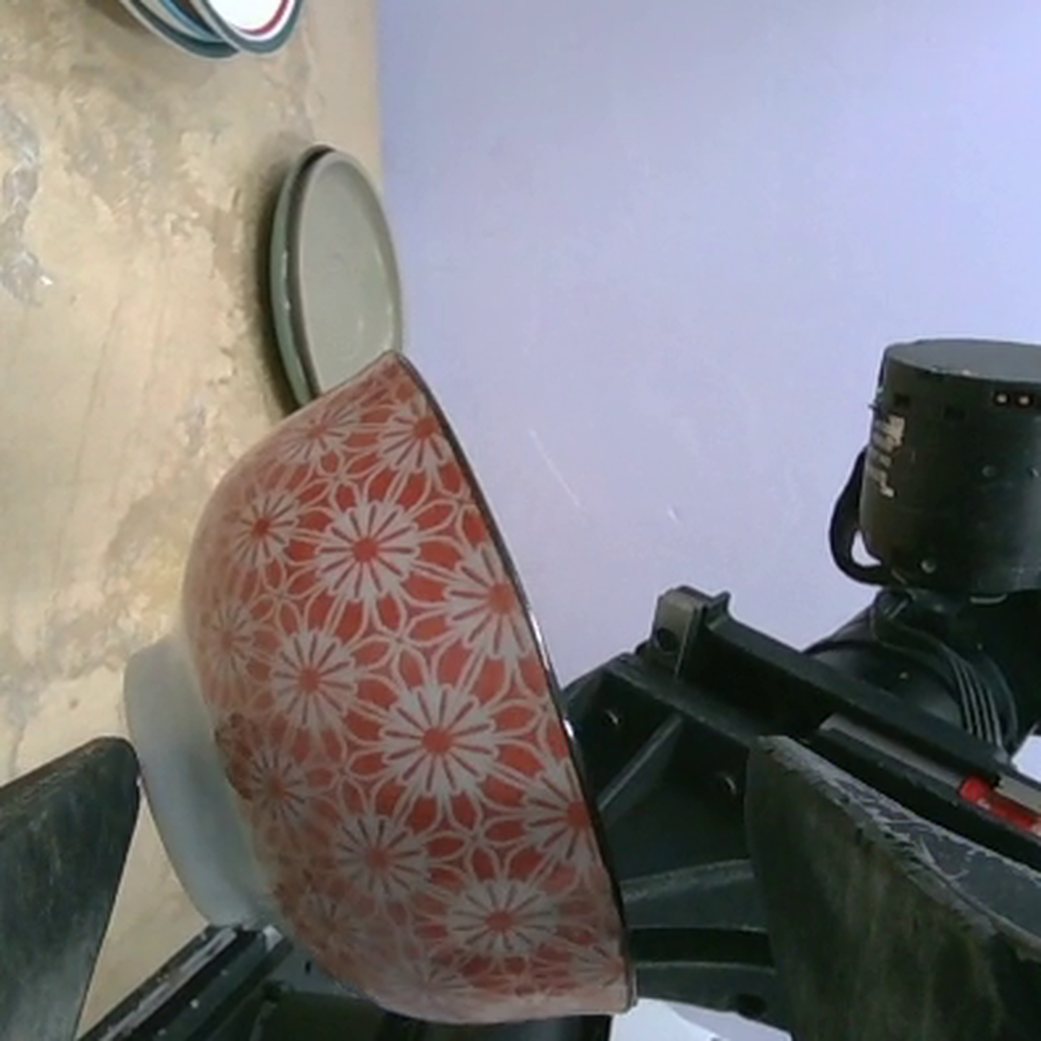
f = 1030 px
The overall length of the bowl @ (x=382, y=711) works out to 3.5 in.
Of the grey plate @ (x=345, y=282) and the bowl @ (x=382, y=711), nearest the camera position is the bowl.
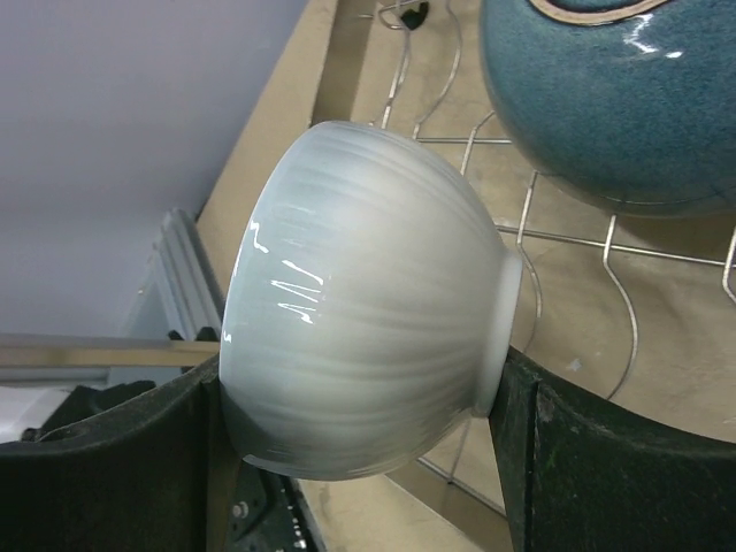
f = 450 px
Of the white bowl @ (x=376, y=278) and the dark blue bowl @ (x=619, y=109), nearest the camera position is the white bowl.
